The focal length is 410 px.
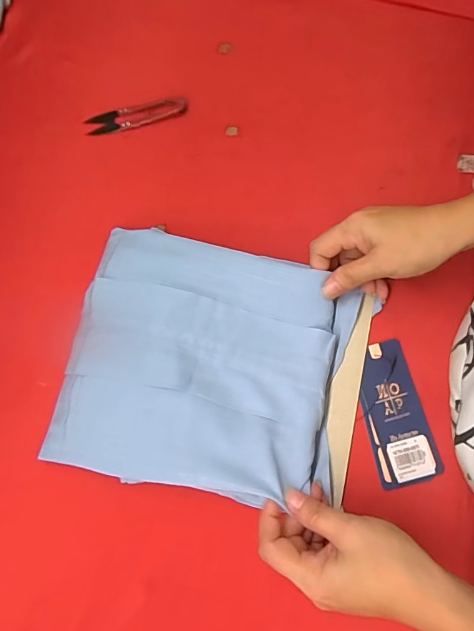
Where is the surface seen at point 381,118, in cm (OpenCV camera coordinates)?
(15.3, -20.3, 41.4)

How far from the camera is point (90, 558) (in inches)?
14.85

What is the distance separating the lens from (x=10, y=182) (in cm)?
45.8

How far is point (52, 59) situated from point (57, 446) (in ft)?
1.332

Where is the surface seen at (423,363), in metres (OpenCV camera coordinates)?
(0.168, 0.043, 0.343)

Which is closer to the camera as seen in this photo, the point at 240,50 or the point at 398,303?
the point at 398,303

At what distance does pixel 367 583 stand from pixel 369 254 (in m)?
0.227

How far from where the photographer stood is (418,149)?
0.397 meters

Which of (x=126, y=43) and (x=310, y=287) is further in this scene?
(x=126, y=43)

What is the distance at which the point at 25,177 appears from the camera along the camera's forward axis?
18.00 inches

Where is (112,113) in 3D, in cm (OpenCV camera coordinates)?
(-12.0, -20.6, 45.6)

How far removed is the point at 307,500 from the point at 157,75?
444 mm

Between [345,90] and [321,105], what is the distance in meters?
0.031

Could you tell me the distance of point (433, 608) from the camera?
229mm

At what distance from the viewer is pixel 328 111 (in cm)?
42.7

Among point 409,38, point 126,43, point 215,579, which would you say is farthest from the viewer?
point 126,43

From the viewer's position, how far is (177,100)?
0.443 meters

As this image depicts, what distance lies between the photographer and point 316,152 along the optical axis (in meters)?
0.417

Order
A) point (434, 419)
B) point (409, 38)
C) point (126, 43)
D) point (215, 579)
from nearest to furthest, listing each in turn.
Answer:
point (434, 419) → point (215, 579) → point (409, 38) → point (126, 43)

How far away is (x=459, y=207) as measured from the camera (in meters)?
0.284

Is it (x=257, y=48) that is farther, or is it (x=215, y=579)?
(x=257, y=48)

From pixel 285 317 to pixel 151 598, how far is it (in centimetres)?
27.4

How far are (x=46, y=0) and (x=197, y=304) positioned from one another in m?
0.414
